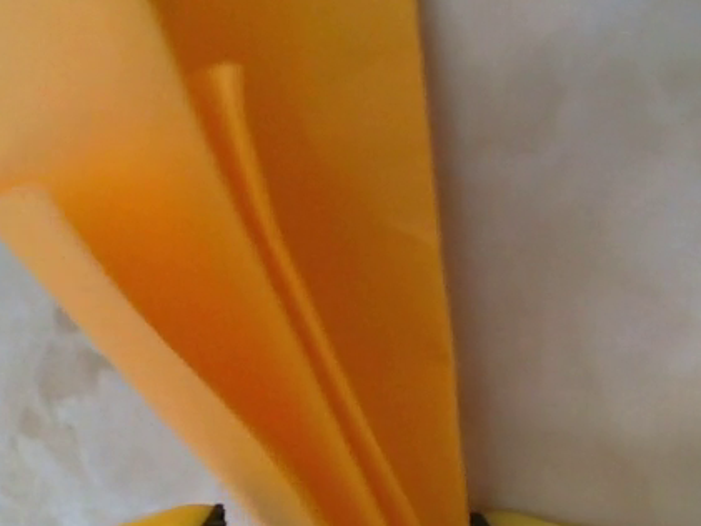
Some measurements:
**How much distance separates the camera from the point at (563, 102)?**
Approximately 7.2 centimetres

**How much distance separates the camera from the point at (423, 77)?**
Approximately 8.0 centimetres

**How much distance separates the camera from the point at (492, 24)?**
Approximately 7.4 centimetres

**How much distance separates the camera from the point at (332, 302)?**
Approximately 8.0 centimetres

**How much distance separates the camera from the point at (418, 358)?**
Approximately 8.1 centimetres

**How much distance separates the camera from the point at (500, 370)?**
Approximately 8.3 centimetres

